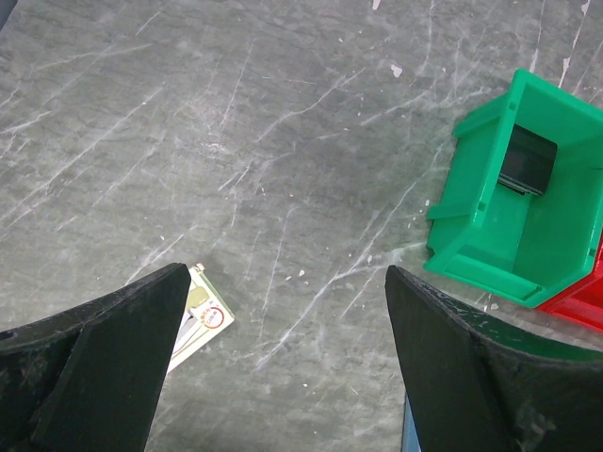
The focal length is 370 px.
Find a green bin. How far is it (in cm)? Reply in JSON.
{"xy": [520, 247], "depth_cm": 38.0}
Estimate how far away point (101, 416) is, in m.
0.088
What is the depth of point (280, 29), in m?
0.347
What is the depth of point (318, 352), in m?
0.340
